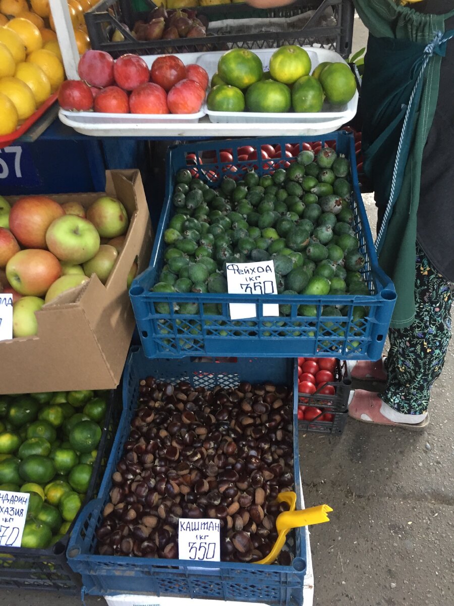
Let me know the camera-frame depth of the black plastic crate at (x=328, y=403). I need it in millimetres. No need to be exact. I'd say 1378 mm.
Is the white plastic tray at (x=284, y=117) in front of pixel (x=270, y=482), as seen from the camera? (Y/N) Y
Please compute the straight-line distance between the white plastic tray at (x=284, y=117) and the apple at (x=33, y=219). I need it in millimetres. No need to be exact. Somewhere around 434 mm.
